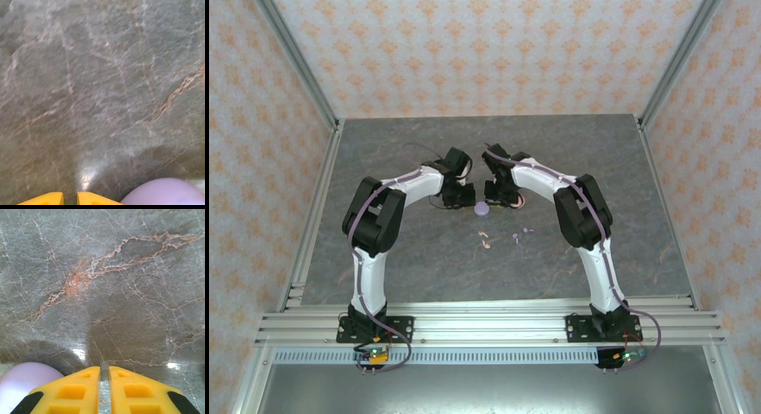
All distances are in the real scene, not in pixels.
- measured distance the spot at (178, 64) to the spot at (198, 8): 0.8 in
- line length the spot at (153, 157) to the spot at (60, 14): 2.7 in
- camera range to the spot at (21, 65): 2.8 in
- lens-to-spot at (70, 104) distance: 3.3 in
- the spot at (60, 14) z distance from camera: 2.9 in
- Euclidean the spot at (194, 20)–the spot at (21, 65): 2.6 in
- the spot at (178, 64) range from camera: 3.9 in
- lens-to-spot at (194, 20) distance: 3.9 in
